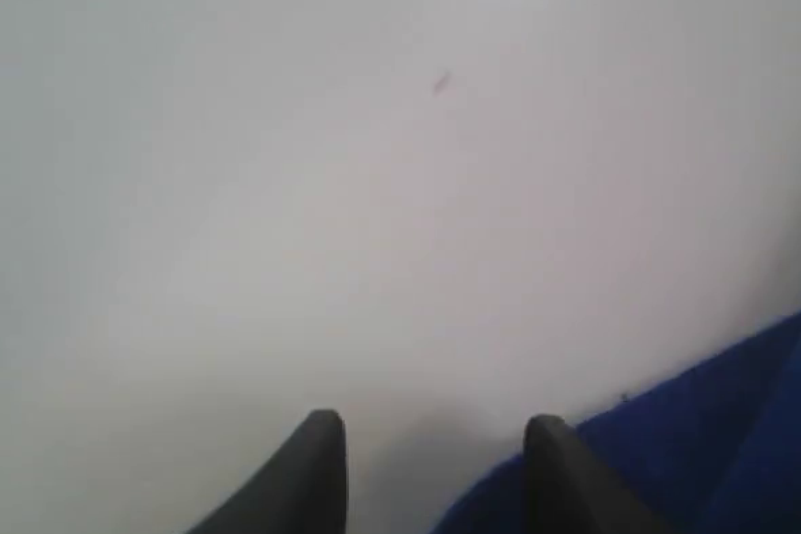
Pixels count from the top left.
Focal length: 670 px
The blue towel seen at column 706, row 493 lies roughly 5 cm from the fingertips.
